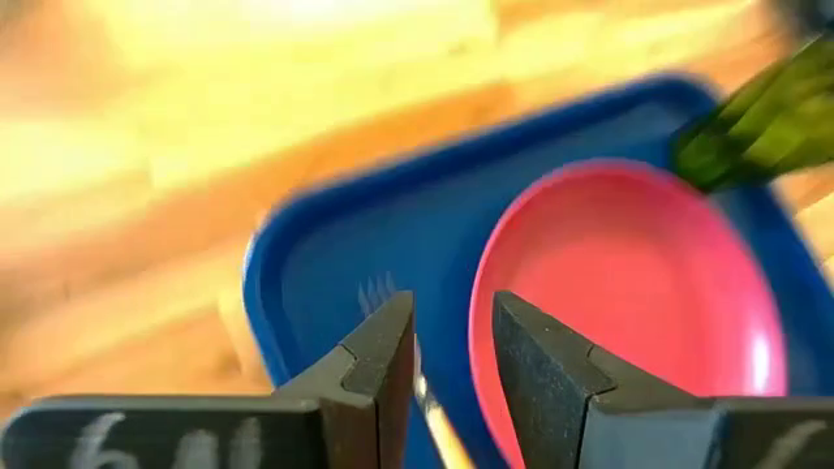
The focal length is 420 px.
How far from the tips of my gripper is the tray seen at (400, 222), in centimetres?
20.0 centimetres.

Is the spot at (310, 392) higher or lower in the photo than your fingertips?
Lower.

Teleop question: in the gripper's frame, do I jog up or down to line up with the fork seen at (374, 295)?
Down.

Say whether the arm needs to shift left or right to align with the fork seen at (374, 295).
Left.

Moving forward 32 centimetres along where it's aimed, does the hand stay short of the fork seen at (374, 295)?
No.

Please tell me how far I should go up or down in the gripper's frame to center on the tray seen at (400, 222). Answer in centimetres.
Down 3.8 centimetres.

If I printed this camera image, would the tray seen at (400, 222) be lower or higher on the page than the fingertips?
Higher.

